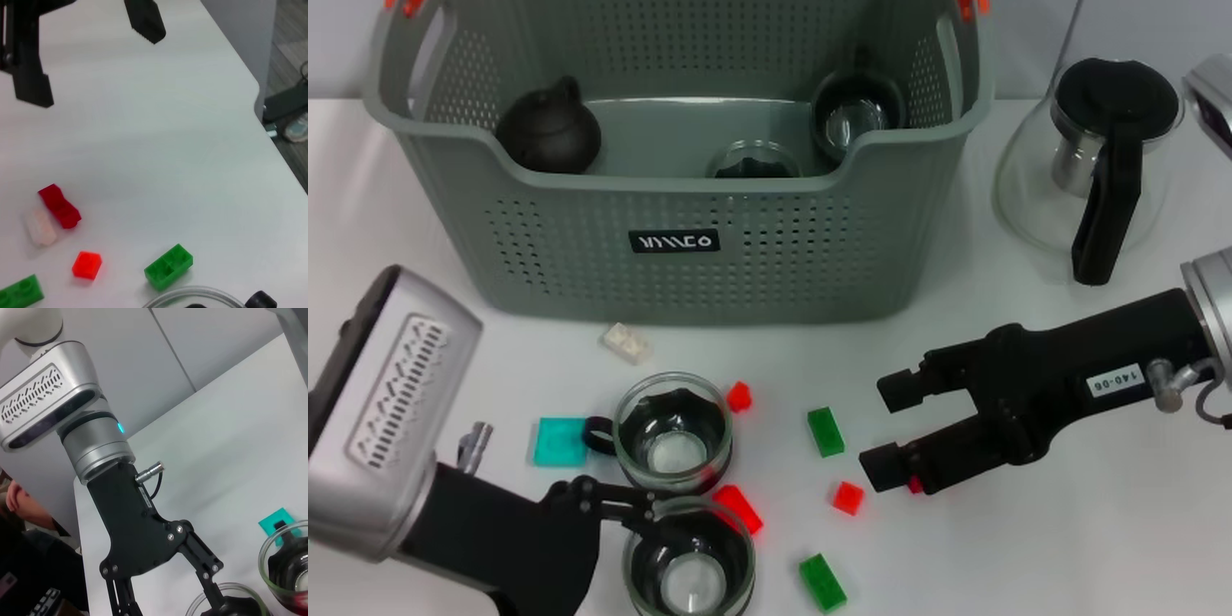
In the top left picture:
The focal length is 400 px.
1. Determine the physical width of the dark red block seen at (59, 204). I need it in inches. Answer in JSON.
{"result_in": 0.6}
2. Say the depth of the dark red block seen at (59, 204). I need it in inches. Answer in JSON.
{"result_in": 13.0}
